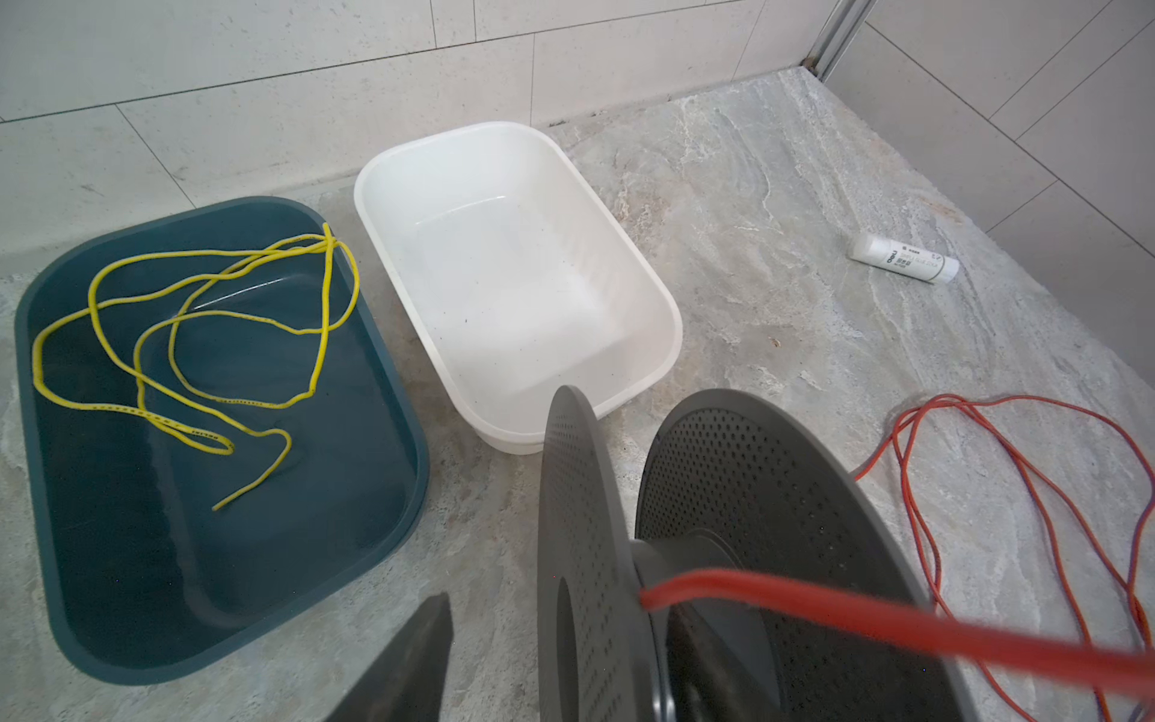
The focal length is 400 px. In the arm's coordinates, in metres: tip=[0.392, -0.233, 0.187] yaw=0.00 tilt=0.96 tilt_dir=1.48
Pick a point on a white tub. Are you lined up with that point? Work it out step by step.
White tub: pixel (539, 304)
Going straight down, the gripper lands at: (517, 616)
Offset right in the image ≈ 0.008 m
Offset up in the image ≈ 0.215 m
Image right, in the arm's axes = (cos(yaw), sin(yaw)) = (cos(0.00), sin(0.00)) = (1.000, 0.000)
Image up, in the arm's axes = (-sin(yaw), cos(yaw)) = (0.000, 1.000)
Move = offset right × image right + offset up × image up = 0.008 × (1.000, 0.000) + 0.215 × (0.000, 1.000) = (0.008, 0.215) m
Goal = tip + move = (0.392, -0.233) + (0.008, 0.215) = (0.400, -0.018) m
Distance to move = √(0.008² + 0.215²) = 0.215 m
Lined up (within 0.02 m)? 0.215 ≥ 0.02, so no
